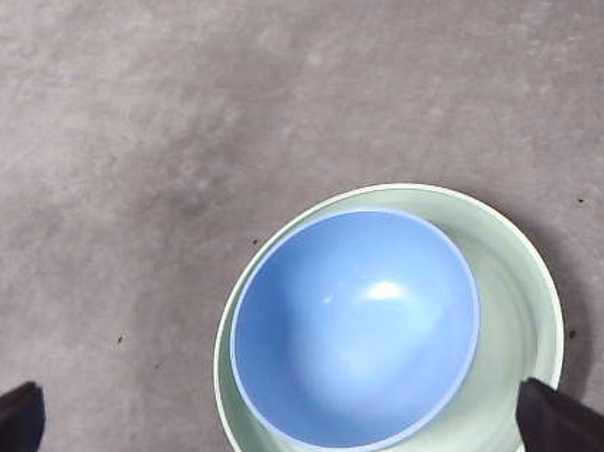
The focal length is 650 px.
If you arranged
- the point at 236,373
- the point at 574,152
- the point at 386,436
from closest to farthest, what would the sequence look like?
1. the point at 386,436
2. the point at 236,373
3. the point at 574,152

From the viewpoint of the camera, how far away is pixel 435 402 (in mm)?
337

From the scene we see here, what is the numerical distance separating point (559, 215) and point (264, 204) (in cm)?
19.8

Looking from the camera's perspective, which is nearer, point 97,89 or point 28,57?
point 97,89

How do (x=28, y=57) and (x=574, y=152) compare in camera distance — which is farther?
(x=28, y=57)

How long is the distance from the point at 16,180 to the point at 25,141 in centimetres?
4.8

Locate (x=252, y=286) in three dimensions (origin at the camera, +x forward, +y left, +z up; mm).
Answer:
(376, 29, -35)

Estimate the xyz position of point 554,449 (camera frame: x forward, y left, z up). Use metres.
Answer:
(0.108, -0.041, -0.037)

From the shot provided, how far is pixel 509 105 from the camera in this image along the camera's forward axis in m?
0.434

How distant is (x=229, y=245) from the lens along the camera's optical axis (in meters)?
0.468

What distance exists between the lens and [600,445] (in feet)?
0.312

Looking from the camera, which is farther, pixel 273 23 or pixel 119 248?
pixel 273 23

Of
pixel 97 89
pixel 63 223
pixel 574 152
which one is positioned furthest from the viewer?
pixel 97 89

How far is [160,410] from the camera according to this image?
42.2 cm

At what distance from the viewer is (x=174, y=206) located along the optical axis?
51.0cm

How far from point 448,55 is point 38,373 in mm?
380

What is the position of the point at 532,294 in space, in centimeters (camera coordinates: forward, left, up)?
(35.7, -12.4, -3.7)

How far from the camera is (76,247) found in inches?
20.94

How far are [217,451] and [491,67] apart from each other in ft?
1.020

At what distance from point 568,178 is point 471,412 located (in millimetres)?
150

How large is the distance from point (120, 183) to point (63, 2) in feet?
1.027

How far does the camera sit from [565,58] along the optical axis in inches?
17.11

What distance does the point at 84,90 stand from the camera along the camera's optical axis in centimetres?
63.9
